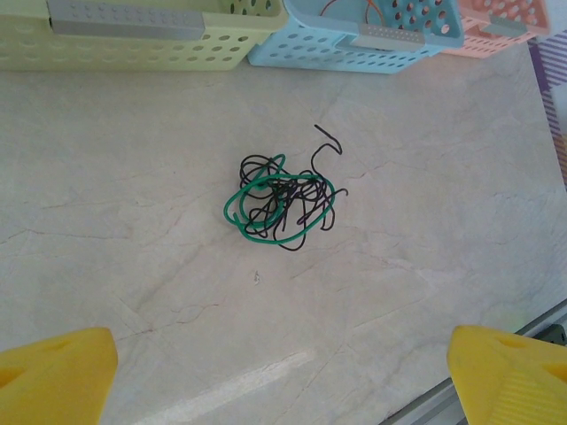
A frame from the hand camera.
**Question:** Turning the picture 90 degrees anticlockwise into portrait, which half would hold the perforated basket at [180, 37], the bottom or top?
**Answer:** bottom

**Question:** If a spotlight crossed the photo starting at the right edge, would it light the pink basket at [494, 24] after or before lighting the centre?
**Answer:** before

